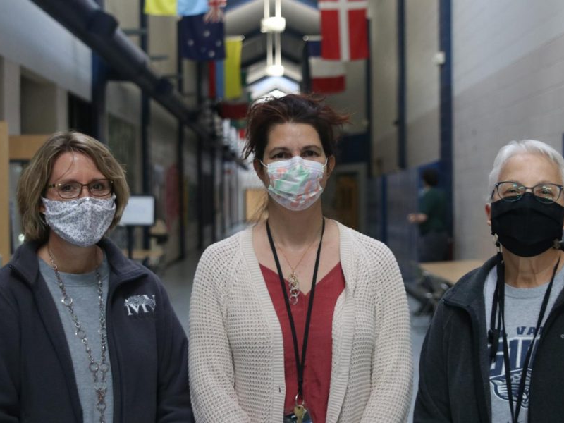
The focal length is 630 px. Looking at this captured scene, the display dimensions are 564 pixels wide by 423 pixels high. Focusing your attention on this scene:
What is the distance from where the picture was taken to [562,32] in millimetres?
4897

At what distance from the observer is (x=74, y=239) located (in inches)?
69.4

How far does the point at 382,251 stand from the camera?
1849 millimetres

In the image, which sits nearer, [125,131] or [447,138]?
[447,138]

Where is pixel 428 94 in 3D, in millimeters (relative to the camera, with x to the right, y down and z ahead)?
(2229, -1778, 9565)

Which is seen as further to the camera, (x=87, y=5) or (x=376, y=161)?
(x=376, y=161)

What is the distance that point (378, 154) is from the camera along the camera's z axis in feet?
47.3

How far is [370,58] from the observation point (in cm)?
1499

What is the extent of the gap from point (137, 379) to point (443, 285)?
418 cm

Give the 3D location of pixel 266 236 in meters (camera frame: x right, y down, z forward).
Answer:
(-0.05, 0.07, 1.88)

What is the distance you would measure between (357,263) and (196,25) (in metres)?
8.25

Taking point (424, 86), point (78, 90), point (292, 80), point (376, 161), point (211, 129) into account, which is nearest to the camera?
point (78, 90)

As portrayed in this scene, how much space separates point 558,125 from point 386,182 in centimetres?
578

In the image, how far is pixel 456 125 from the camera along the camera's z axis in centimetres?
810

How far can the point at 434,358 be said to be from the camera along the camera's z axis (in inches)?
66.9

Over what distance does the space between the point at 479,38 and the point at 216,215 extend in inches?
722

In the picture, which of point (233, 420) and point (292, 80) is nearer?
point (233, 420)

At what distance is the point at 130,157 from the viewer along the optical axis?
11.0 meters

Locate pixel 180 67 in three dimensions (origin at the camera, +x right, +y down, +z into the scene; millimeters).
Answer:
(-2460, -3483, 15270)

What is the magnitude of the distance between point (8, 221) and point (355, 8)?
6161 millimetres

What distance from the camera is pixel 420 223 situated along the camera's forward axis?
792 centimetres

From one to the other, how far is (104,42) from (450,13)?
14.8 feet

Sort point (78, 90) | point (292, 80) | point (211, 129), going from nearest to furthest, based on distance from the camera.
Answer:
point (78, 90) < point (211, 129) < point (292, 80)
